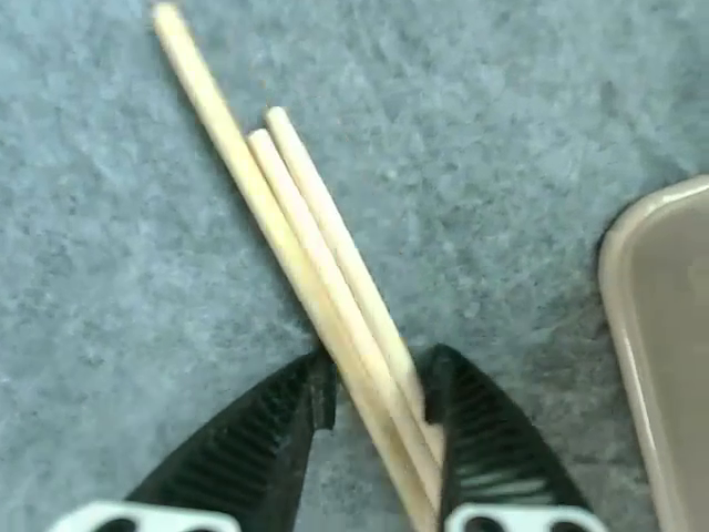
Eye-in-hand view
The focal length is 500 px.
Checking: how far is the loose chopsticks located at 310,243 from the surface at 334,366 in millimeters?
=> 30
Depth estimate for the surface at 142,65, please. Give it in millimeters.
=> 103
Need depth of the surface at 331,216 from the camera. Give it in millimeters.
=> 110
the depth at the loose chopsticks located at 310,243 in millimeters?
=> 109
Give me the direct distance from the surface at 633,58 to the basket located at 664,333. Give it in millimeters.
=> 63
